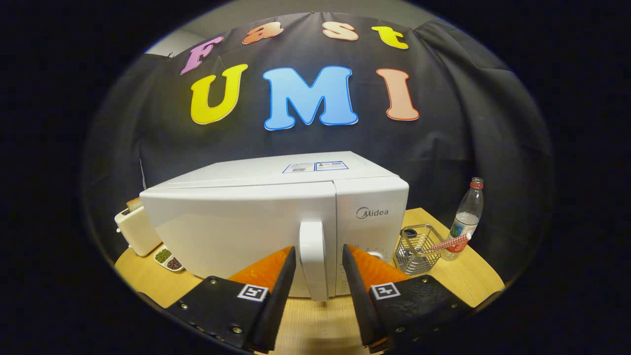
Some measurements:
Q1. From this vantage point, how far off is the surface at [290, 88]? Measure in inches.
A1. 19.4 inches.

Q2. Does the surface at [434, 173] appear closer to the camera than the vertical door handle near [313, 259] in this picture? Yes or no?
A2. No.

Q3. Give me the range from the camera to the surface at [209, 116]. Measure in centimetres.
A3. Somewhere near 50.0 centimetres.

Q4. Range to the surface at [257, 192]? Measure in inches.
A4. Close to 5.2 inches.

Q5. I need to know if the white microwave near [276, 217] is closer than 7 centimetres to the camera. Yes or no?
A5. No.

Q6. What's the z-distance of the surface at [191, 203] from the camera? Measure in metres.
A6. It's roughly 0.132 metres from the lens.

